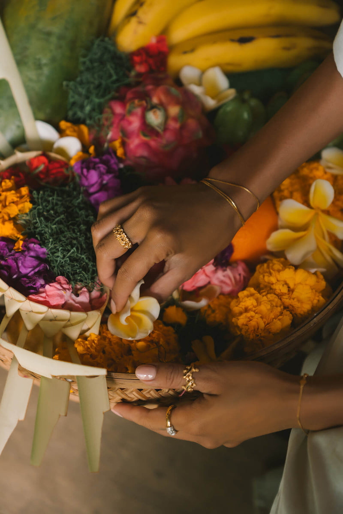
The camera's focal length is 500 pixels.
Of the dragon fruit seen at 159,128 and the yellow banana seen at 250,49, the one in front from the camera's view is the dragon fruit.
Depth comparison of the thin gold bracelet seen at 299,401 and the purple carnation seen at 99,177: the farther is the purple carnation.
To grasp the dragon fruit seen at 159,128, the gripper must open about 9.9 centimeters.
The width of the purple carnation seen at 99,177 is 5.2 centimeters.
